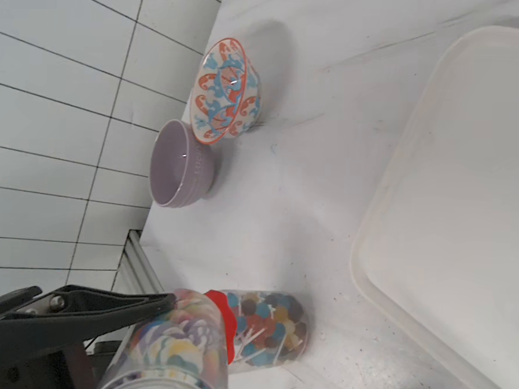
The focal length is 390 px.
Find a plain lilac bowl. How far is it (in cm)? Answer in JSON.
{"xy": [188, 164], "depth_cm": 50.0}
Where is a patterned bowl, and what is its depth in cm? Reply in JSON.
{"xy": [227, 84], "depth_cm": 52.1}
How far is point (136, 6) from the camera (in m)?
0.57
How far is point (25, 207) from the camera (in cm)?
62.4
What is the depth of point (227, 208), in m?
0.54
